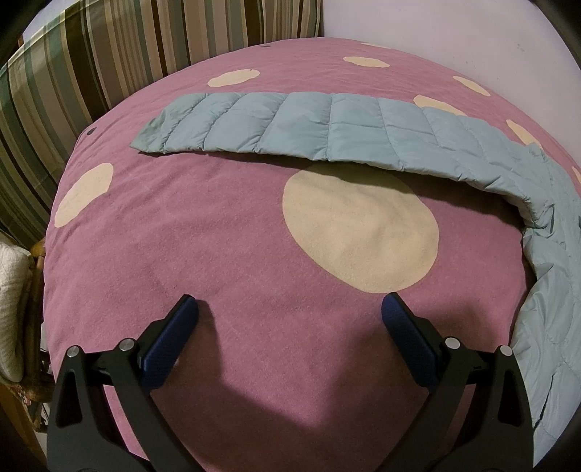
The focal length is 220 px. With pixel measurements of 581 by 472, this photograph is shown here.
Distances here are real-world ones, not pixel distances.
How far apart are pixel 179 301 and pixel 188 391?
0.045 meters

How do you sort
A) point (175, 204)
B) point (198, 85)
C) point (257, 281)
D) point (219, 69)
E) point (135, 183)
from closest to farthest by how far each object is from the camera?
1. point (257, 281)
2. point (175, 204)
3. point (135, 183)
4. point (198, 85)
5. point (219, 69)

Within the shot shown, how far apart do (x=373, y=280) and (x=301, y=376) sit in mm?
59

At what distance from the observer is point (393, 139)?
0.156 m

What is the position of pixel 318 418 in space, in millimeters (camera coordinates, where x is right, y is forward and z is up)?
(13, 73, -77)

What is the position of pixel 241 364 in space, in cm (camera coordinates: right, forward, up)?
(-2.1, 8.9, -5.7)

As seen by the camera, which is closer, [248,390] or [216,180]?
[248,390]

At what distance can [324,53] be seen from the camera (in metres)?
0.412

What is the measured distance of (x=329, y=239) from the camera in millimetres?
123

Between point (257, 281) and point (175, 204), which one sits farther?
point (175, 204)

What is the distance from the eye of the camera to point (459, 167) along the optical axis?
0.130 m

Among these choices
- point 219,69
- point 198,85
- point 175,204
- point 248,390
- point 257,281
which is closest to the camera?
point 248,390

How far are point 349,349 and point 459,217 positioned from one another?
0.121m

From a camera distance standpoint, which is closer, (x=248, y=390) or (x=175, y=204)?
(x=248, y=390)

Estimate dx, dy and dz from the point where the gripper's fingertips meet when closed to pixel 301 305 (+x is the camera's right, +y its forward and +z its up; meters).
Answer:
(0.007, -0.027, 0.003)

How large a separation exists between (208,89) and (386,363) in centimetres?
41.7

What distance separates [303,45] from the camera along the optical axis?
1.620 ft

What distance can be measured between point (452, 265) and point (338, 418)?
0.104m

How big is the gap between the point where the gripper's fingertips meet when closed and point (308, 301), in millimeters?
29

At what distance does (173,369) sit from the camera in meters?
0.086

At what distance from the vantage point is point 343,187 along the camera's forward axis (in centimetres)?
14.5

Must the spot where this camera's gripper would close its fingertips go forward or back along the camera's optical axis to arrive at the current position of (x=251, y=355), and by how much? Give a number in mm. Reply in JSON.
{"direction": "back", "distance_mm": 40}

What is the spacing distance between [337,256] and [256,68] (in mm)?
423

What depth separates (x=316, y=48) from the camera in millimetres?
459

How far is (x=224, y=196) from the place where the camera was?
0.147 meters

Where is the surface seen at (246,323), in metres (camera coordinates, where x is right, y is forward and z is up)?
(-0.020, 0.100, -0.041)

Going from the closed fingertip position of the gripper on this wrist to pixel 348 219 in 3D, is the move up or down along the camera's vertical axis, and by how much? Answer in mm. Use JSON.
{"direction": "up", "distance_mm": 45}
